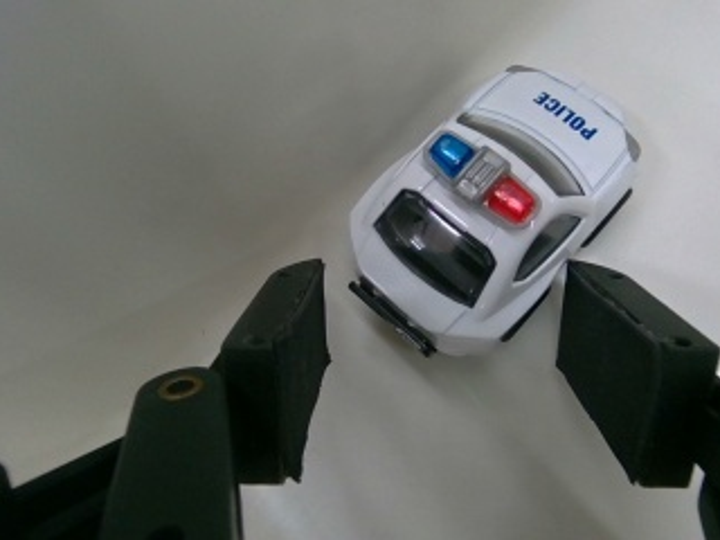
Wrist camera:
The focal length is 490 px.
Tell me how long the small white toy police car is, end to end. 6.4 centimetres
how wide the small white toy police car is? 3.5 centimetres
